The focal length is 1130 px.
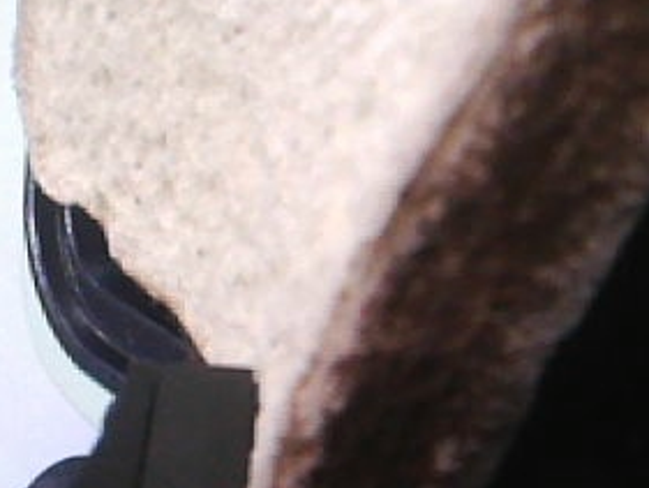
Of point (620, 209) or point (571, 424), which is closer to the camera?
point (620, 209)

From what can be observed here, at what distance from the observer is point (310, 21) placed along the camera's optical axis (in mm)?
116

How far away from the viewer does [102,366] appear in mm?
196

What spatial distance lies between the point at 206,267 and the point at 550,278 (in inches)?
2.74

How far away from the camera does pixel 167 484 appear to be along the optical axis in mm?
92

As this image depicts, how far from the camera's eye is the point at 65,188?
0.659 feet

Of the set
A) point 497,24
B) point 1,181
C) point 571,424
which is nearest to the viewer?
point 497,24

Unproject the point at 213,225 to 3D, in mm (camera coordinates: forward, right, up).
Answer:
(141, -14, 2)

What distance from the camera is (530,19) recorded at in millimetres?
73

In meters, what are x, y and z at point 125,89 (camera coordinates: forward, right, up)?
(0.171, -0.030, 0.024)

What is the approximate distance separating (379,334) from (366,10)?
3.6 cm

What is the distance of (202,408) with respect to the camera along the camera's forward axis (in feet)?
0.327

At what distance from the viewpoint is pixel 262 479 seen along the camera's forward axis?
0.288 feet

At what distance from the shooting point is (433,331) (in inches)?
3.21

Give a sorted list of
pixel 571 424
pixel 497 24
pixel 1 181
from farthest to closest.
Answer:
pixel 1 181
pixel 571 424
pixel 497 24

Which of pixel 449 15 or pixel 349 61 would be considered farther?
pixel 349 61

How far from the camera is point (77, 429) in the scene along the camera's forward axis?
0.317m

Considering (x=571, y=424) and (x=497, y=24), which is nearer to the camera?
(x=497, y=24)

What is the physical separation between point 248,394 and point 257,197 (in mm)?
32

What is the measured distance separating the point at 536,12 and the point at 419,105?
0.042 feet

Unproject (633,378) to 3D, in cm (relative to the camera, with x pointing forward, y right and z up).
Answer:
(10.6, 2.9, -1.2)

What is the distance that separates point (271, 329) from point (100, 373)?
10.4cm
